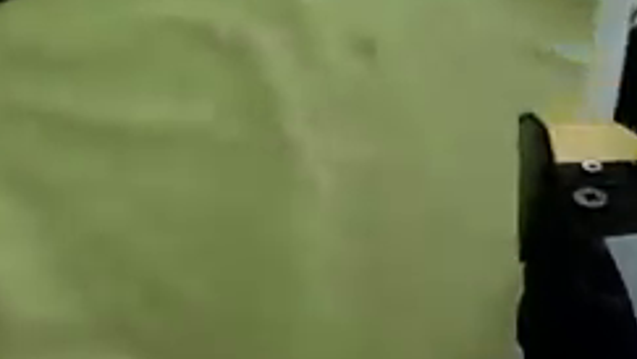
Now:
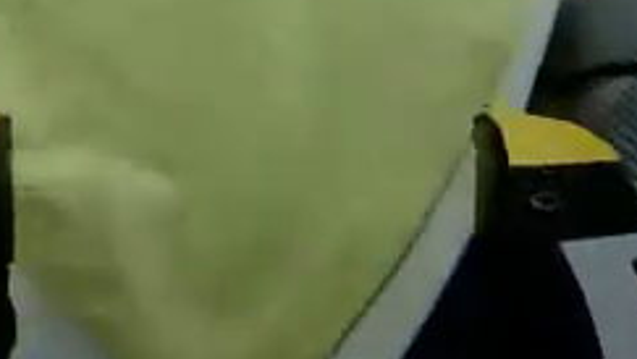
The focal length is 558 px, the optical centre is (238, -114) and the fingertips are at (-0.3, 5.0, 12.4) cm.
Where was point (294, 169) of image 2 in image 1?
out of view
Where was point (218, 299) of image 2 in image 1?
out of view
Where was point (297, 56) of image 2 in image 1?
[332, 268]
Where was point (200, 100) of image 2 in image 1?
[230, 311]
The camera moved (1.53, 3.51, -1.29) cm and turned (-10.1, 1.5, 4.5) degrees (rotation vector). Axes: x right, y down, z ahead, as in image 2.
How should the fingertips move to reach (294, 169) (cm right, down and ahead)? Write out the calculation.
Match in image 1: out of view, so can't triangulate
Depth by eye ~ 14.7 cm
Right of the camera ~ 1.6 cm
Down from the camera ~ 8.2 cm
Offset = (right, down, depth) - fingertips = (1.6, 8.2, 14.7) - (-0.3, 5.0, 12.4) = (1.9, 3.2, 2.3) cm
Between the fingers? no
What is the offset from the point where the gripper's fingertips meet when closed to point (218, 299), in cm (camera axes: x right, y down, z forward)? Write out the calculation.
Match in image 1: out of view, so can't triangulate
Depth by eye ~ 11.3 cm
Right of the camera ~ -0.5 cm
Down from the camera ~ 10.5 cm
Offset = (right, down, depth) - fingertips = (-0.5, 10.5, 11.3) - (-0.3, 5.0, 12.4) = (-0.2, 5.5, -1.1) cm
Between the fingers? no
